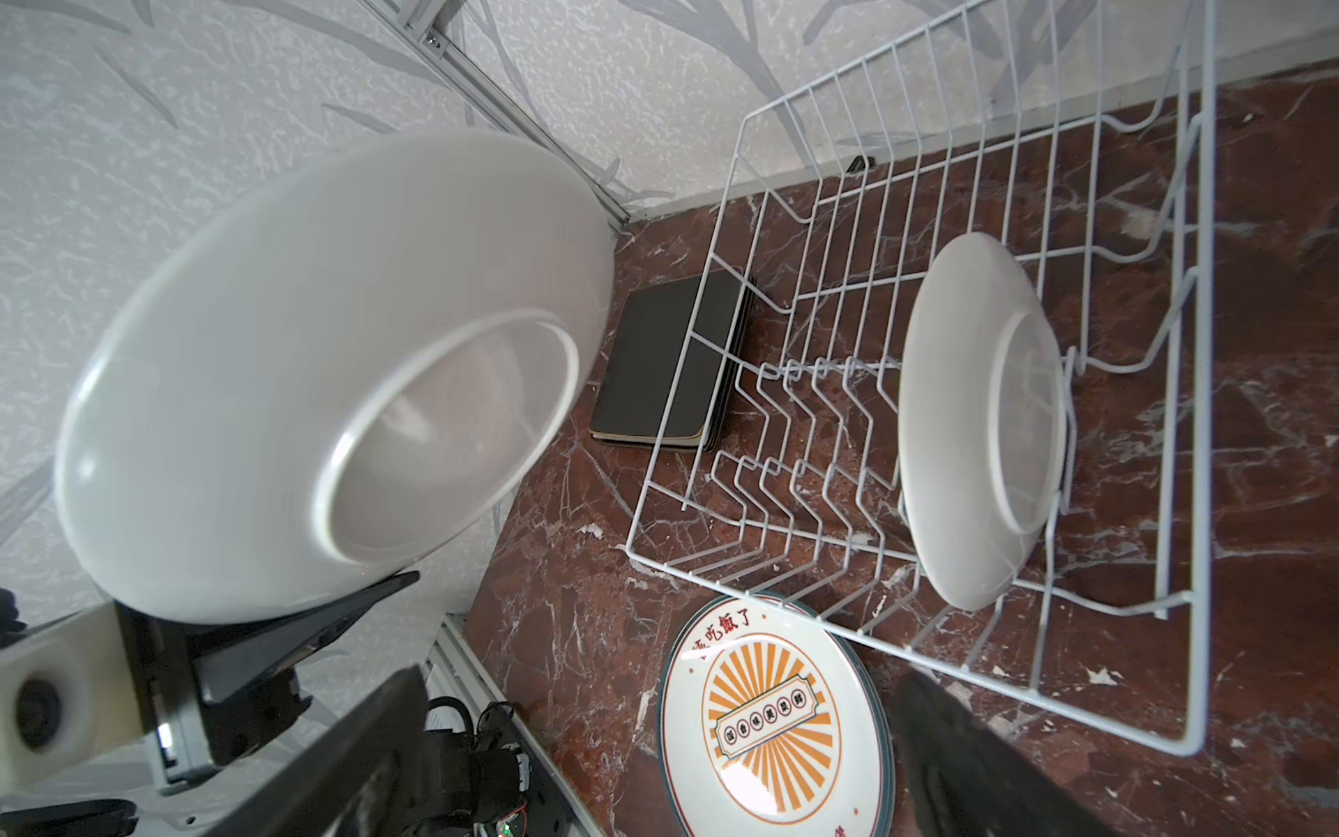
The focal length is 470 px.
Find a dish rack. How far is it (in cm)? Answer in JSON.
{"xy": [969, 155], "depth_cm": 44.1}
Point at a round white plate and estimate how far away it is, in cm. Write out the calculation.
Position in the image: (983, 381)
Edges: (981, 233), (981, 606)
Span in pixels = 606 − 233 = 373 px
Physical span ≈ 18.7 cm
Distance = focal length × physical span ÷ span in pixels = 470 × 18.7 ÷ 373 = 23.6 cm
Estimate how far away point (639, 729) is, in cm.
47.8
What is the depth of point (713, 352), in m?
0.529
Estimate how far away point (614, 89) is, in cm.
62.5
